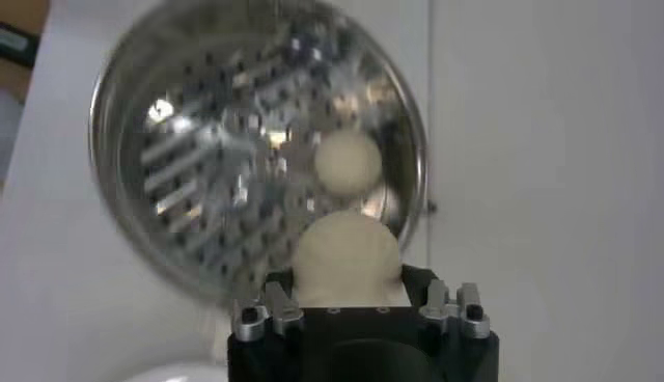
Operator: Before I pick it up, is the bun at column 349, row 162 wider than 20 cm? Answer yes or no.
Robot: no
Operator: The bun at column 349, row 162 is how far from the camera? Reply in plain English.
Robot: The camera sees the bun at column 349, row 162 at a depth of 0.360 m.
